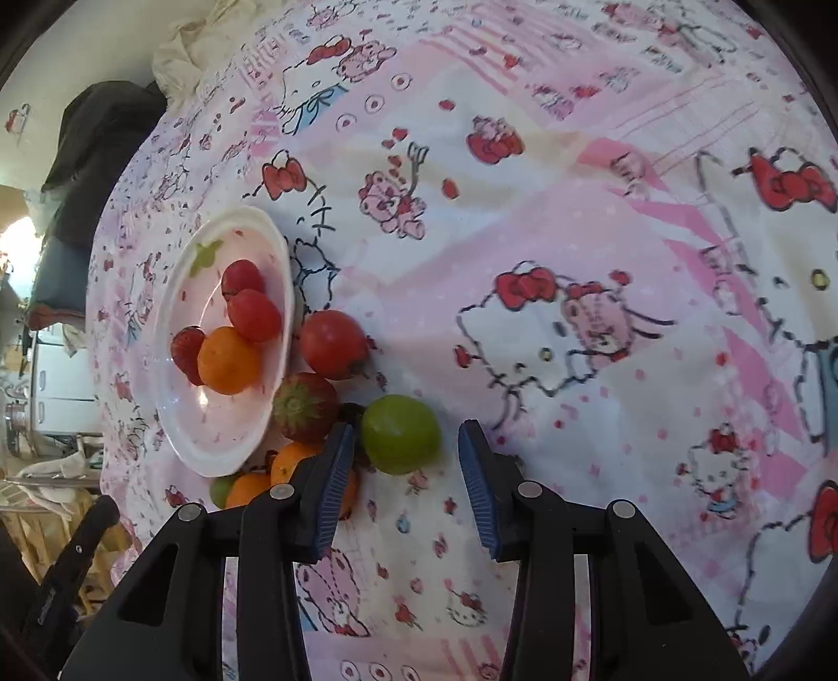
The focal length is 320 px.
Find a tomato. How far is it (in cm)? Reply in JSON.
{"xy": [333, 343], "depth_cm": 13.7}
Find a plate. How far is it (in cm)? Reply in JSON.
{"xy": [173, 419], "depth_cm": 22.2}
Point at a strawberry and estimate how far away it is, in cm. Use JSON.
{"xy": [304, 414], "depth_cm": 13.1}
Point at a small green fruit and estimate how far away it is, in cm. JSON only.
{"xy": [220, 490], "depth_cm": 17.7}
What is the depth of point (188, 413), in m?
0.229
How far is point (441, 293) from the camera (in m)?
0.134
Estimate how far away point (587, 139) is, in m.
0.101
